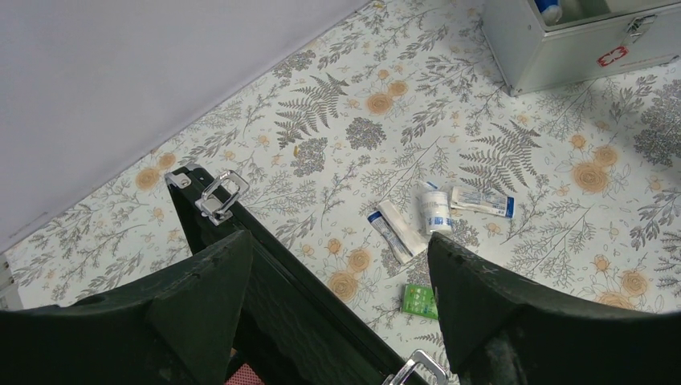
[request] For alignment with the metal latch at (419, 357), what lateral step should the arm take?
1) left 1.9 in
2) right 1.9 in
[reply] 2
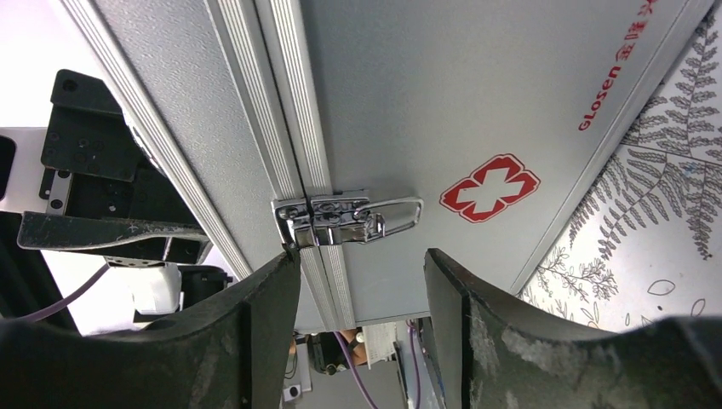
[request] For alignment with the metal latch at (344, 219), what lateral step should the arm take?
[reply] Left 0.3 in
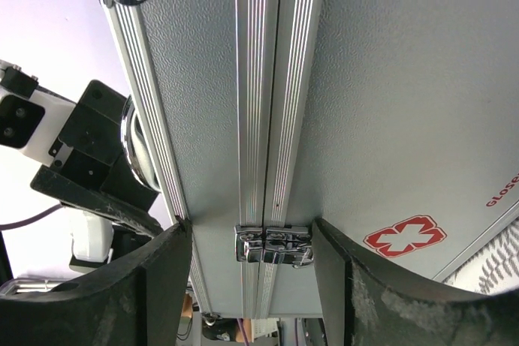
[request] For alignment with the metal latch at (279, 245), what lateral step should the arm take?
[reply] Right 0.5 in
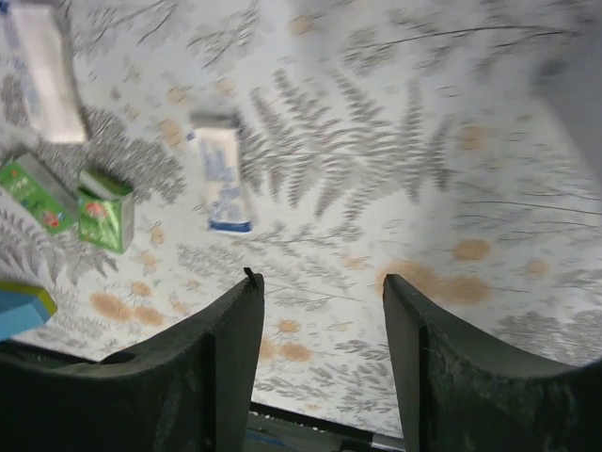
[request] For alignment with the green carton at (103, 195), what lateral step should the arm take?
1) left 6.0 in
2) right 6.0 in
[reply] 1
